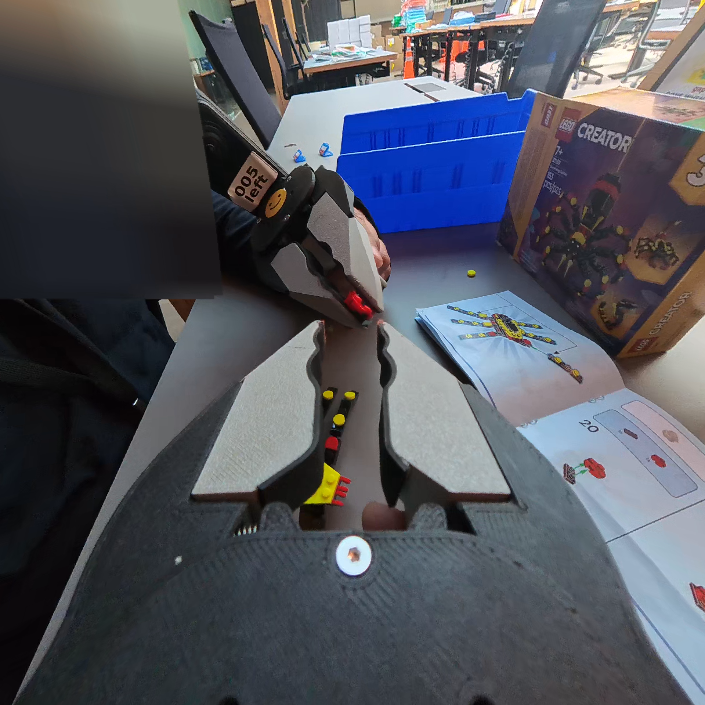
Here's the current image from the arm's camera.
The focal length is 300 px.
* **the grey tabletop at (x=438, y=263) distance to camera (cm):** 35
* **point (x=680, y=321) depth from viewpoint (cm):** 20
* **lens-to-point (x=700, y=75) distance (cm):** 23
* **farther target (point (x=313, y=234), point (x=472, y=143)):** point (x=472, y=143)
* **camera-to-point (x=194, y=524) distance (cm):** 6
* **3D distance between point (x=381, y=517) and the grey tabletop at (x=438, y=263) (cm):** 28
* **point (x=194, y=524) distance from point (x=680, y=321) (cm):** 30
* **lens-to-point (x=675, y=671) distance (cm):** 12
